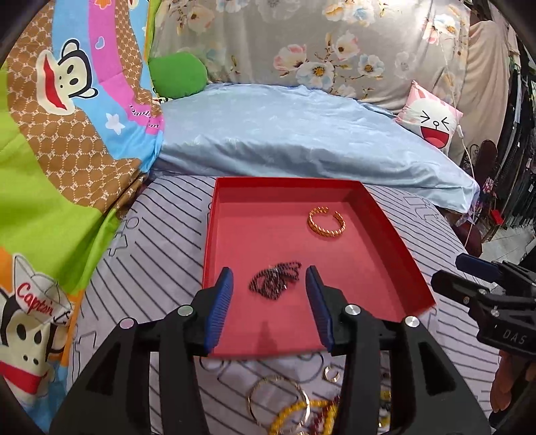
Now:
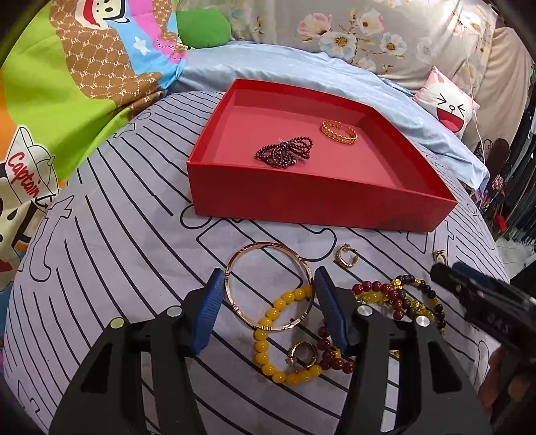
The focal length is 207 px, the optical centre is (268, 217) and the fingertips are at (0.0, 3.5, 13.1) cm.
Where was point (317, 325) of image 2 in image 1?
[310, 422]
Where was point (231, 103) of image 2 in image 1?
[217, 205]
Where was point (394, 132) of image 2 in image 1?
[380, 215]
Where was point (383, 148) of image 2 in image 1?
[371, 231]
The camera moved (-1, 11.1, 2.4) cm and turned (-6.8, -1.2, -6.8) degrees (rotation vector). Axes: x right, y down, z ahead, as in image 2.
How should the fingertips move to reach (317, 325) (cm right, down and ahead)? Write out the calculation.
In image 1: (310, 422)
Lens distortion: too large to triangulate
Depth by eye ≈ 11.3 cm
Right of the camera ≈ 3.1 cm
Down from the camera ≈ 6.7 cm
From the fingertips = (right, down, depth) - fingertips = (3.1, 6.7, 11.3) - (0.0, 3.5, 13.1) = (3.1, 3.2, -1.8) cm
Between the fingers? no
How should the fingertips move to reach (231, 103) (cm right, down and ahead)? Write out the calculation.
In image 1: (217, 205)
Lens distortion: too large to triangulate
Depth by eye ≈ 25.7 cm
Right of the camera ≈ -5.2 cm
Down from the camera ≈ -16.2 cm
From the fingertips = (right, down, depth) - fingertips = (-5.2, -16.2, 25.7) - (0.0, 3.5, 13.1) = (-5.2, -19.7, 12.6) cm
Between the fingers? no
